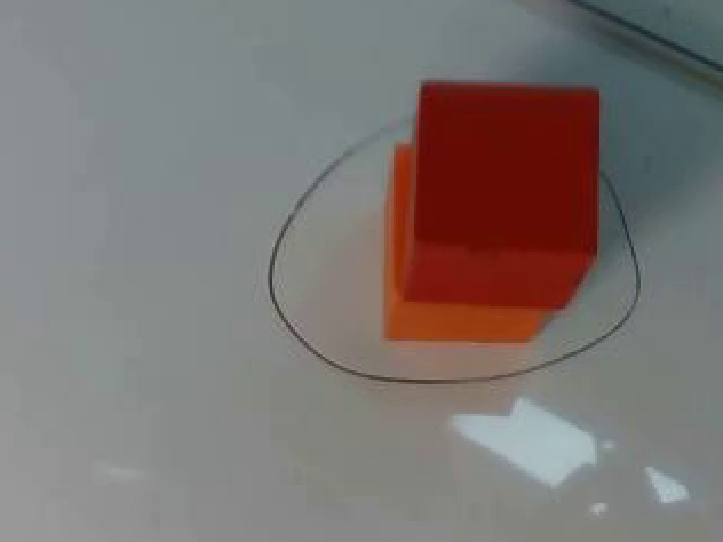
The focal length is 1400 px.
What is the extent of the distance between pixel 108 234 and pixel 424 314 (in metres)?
0.128

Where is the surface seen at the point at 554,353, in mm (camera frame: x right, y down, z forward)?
(62, 27, 452)

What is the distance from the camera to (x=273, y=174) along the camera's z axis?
19.84 inches

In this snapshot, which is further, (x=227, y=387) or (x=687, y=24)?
(x=687, y=24)

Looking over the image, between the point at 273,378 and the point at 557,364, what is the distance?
91 mm

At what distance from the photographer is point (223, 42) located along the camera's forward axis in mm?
533

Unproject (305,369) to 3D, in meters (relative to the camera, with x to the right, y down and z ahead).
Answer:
(-0.018, 0.032, 0.454)

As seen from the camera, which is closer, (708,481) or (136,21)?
(708,481)

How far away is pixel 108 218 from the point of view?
0.496m

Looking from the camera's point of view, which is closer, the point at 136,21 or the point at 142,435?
the point at 142,435

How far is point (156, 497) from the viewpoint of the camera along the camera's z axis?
43.2 centimetres

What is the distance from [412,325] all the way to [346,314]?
0.033 meters

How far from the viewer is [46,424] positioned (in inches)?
17.71

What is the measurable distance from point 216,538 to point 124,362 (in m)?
0.074

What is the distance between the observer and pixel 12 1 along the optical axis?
1.768ft

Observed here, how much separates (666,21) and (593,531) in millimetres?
213

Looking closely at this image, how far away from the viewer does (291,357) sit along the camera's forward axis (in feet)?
1.502

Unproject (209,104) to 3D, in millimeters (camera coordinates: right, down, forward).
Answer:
(-56, -62, 521)

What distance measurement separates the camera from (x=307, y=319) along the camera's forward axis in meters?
0.466

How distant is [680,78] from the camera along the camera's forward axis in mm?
524

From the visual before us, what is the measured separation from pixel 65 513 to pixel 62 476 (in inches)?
0.52
